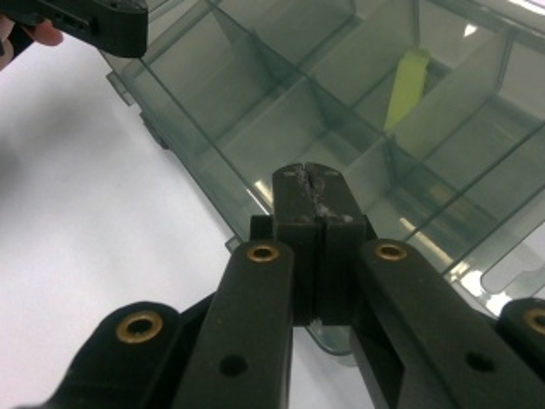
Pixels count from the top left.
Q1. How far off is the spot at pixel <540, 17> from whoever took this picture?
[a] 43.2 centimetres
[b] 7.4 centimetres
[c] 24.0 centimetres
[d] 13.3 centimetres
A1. d

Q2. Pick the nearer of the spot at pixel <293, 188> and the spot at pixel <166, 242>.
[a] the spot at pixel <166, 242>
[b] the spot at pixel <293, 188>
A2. b

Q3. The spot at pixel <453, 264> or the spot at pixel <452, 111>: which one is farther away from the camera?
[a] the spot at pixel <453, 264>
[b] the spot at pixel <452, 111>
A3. b

